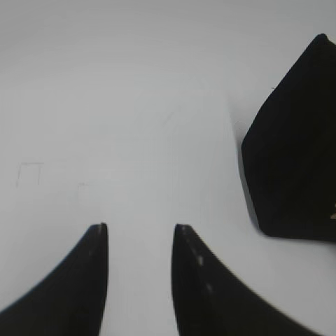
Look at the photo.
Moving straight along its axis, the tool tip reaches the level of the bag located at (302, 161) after 0.19 metres.
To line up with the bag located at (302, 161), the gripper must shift right.
